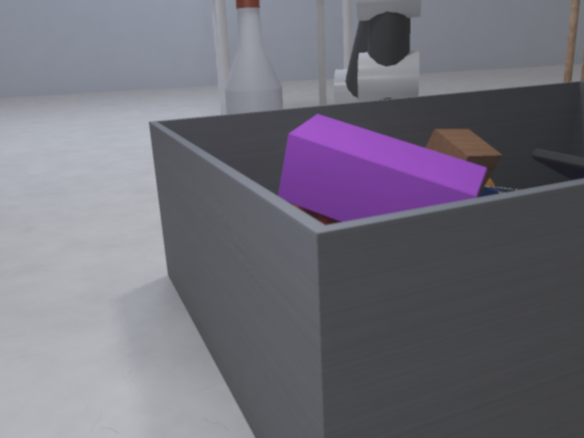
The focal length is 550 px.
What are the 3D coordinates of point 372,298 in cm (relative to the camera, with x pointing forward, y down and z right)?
(22.5, 3.3, 3.3)

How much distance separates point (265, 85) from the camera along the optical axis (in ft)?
2.270

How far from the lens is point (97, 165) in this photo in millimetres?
1228

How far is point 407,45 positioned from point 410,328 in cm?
71.9

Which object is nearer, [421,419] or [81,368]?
[421,419]

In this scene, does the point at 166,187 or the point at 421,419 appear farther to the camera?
the point at 166,187

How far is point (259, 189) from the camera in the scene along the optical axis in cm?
27.3

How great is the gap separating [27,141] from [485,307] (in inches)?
64.81

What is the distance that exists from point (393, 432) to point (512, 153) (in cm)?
59.4

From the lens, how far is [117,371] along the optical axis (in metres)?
0.430

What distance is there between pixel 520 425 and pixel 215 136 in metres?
0.409

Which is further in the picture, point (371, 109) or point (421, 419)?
point (371, 109)

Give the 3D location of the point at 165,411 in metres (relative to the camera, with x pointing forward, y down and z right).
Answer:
(0.379, 0.134, -0.087)

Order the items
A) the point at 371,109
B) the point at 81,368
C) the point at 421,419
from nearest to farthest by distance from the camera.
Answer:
the point at 421,419 → the point at 81,368 → the point at 371,109

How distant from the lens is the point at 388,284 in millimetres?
226

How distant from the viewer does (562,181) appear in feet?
2.637

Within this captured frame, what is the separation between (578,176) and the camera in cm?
45.2

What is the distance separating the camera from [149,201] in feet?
3.002

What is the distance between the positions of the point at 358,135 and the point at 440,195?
76 mm

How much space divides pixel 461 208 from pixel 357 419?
0.101 metres

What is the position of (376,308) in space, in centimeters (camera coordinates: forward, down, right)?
(22.7, 3.7, 3.5)

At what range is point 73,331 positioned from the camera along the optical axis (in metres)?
0.495

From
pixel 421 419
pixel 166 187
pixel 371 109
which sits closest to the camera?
pixel 421 419
